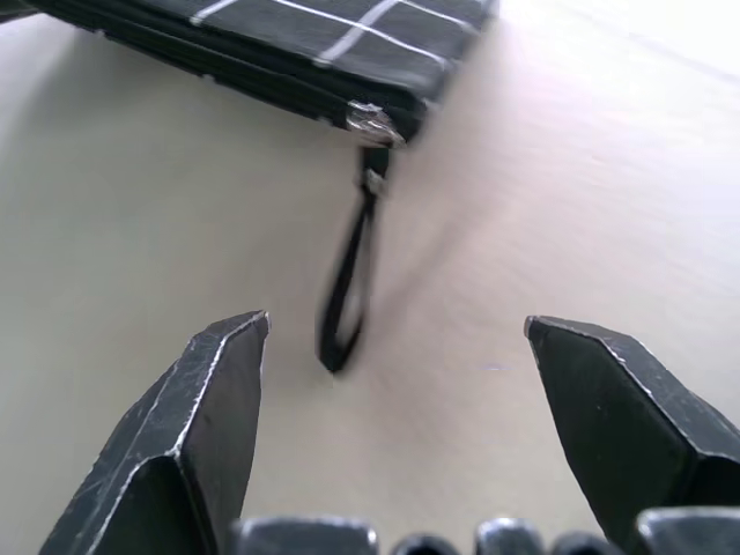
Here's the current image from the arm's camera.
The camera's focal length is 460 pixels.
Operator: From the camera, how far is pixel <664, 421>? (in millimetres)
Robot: 61 millimetres
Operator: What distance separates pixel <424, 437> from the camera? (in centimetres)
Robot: 13.2 centimetres
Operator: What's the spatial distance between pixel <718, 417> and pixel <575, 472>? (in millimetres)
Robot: 26 millimetres
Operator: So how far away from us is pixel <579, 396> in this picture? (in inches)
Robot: 3.1 inches
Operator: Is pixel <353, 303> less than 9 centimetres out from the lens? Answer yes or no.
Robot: no
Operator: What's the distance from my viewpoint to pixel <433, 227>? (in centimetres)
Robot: 15.8 centimetres
